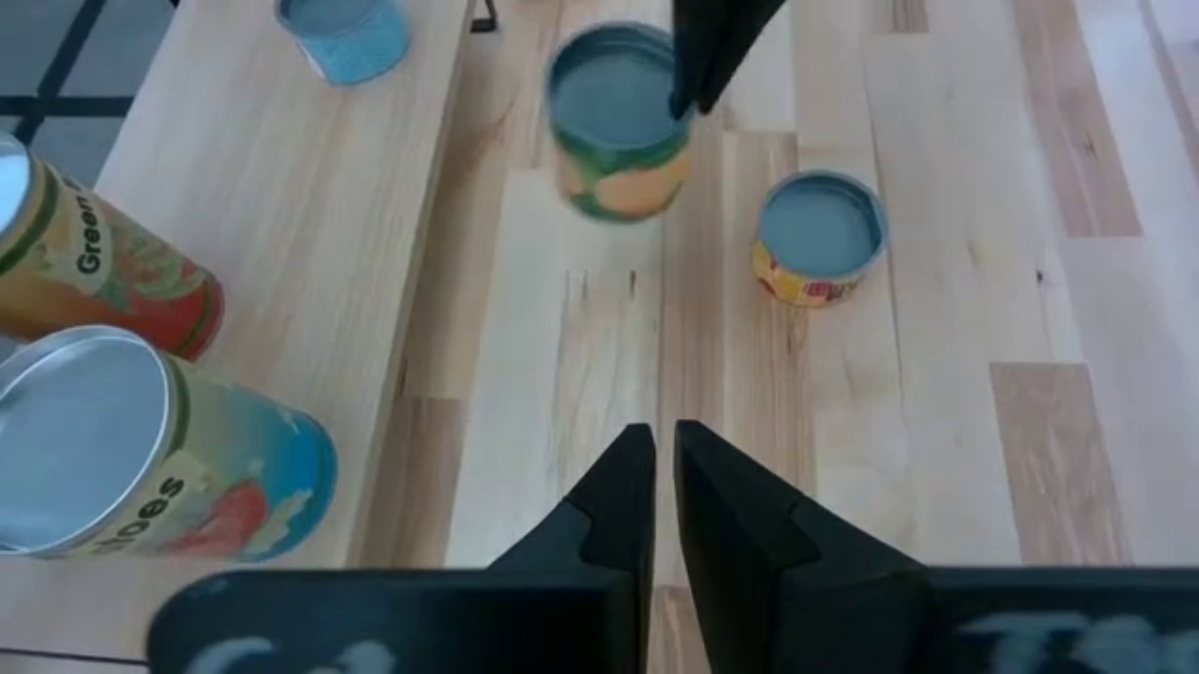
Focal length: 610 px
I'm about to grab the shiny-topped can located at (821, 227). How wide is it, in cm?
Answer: 6.1
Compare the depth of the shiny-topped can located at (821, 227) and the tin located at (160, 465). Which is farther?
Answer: shiny-topped can
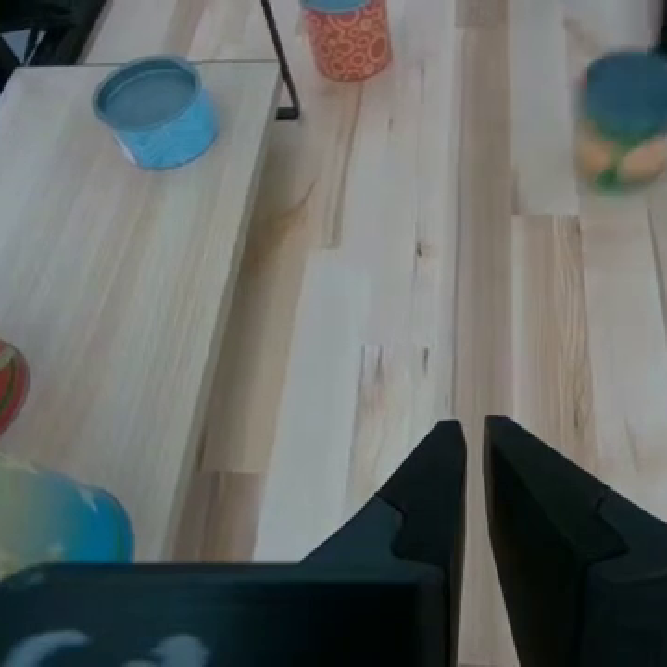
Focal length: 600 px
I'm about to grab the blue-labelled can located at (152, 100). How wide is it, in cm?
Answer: 5.7
